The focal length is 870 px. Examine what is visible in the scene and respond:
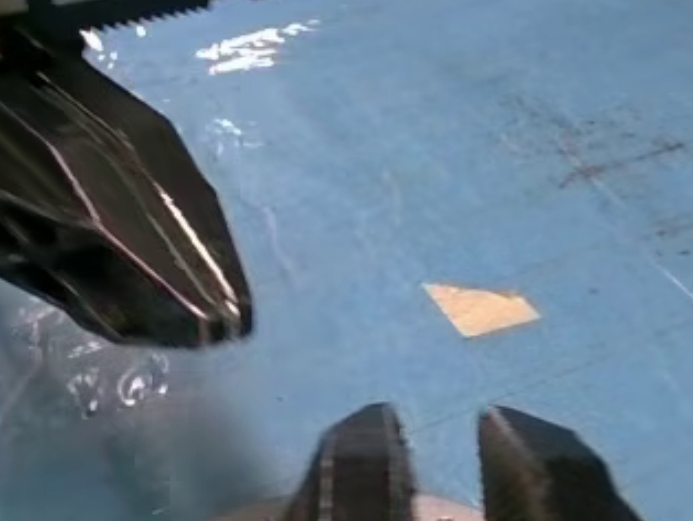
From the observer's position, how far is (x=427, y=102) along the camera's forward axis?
0.38 m

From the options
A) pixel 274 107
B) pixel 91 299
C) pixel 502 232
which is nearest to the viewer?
pixel 91 299

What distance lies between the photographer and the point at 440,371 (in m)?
0.24

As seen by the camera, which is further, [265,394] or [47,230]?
[265,394]

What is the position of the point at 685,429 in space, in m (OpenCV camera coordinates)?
(0.086, 0.043, 0.217)

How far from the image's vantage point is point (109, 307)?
11.3 centimetres

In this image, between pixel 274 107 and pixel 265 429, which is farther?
pixel 274 107

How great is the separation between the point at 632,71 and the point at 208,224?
12.71 inches

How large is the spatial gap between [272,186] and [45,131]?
0.20m

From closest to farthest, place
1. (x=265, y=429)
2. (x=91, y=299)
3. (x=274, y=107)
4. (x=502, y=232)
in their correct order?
(x=91, y=299) → (x=265, y=429) → (x=502, y=232) → (x=274, y=107)

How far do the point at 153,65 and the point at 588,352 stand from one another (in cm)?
27.5

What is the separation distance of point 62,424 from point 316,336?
7.6cm

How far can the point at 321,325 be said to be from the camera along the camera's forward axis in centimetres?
25.9

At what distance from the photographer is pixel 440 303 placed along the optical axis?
0.861 ft

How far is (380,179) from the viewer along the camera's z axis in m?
0.32

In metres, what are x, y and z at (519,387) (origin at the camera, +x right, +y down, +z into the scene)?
(0.047, 0.035, 0.232)

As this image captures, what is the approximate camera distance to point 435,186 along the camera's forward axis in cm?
31.8

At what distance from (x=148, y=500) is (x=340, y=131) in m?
0.19

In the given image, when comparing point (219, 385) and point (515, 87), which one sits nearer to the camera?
point (219, 385)

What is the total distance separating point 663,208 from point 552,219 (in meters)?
0.04

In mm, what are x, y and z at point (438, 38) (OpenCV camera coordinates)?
(45, -107, 435)

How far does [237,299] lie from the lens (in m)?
0.10

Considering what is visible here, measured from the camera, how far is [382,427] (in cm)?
9.8
